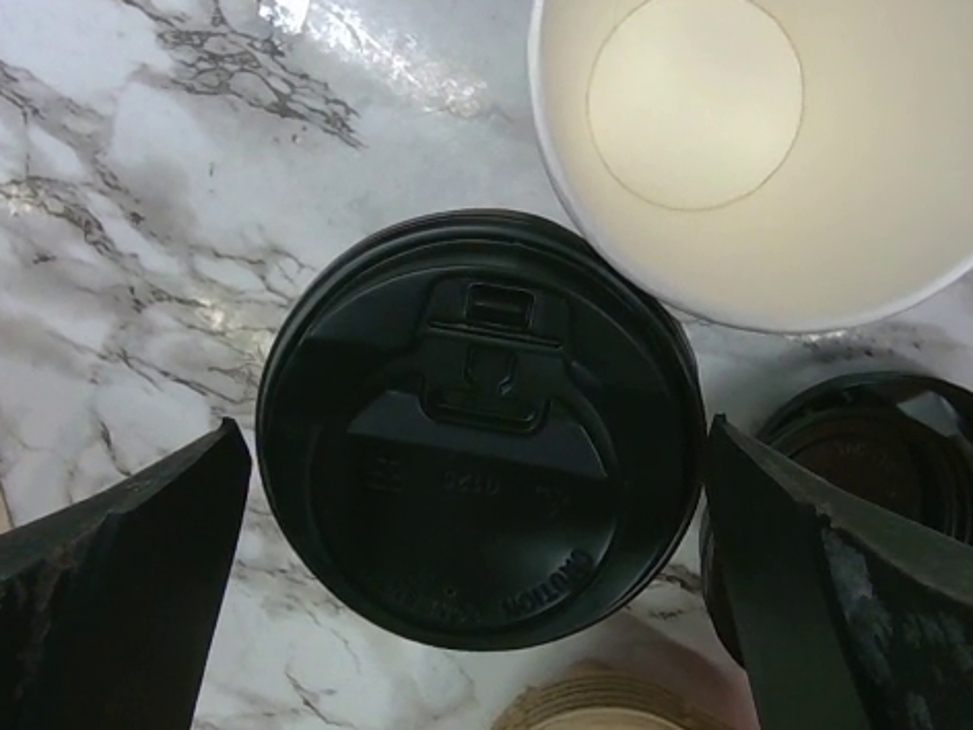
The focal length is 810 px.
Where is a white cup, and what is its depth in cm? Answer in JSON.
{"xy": [815, 52], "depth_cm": 20.8}
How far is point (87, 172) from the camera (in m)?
0.262
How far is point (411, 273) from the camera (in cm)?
14.0
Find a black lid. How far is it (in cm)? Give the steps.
Location: (481, 407)
Edge pixels: (307, 291), (649, 576)
Size in the image = √((649 − 307)² + (576 − 291)²) = 445 px
Real size ≈ 8.4 cm
Distance = focal length × real size / size in the image = 810 × 8.4 / 445 = 15.3 cm
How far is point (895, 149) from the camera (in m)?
0.165
